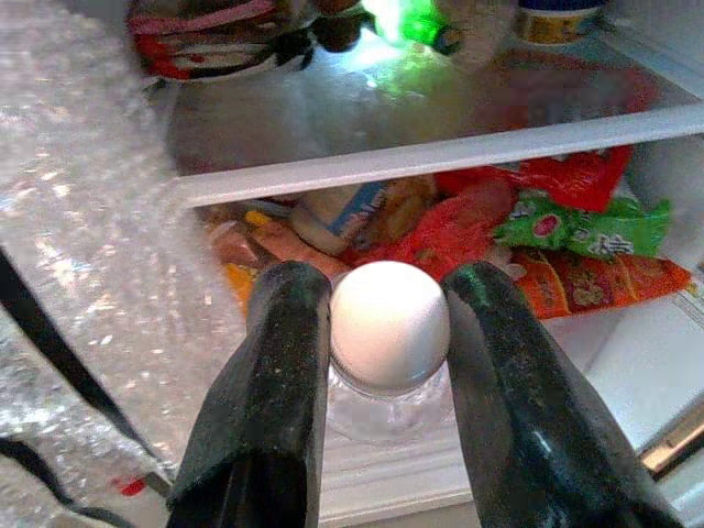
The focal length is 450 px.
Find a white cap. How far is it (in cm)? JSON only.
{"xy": [389, 319], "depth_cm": 9.0}
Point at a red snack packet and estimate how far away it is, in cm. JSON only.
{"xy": [565, 283], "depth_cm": 49.7}
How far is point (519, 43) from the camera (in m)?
0.540
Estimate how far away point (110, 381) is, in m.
0.195
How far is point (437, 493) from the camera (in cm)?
64.6
